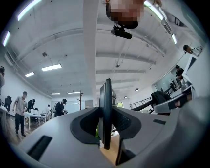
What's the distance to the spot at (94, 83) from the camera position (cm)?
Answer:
207.0 centimetres
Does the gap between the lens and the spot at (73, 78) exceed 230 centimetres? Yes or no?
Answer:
Yes
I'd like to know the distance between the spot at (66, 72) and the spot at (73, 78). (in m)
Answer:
0.683 metres
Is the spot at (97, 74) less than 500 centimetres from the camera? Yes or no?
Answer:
Yes
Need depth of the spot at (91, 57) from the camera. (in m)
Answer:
1.042 metres
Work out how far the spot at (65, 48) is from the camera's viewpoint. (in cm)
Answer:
162.0 centimetres
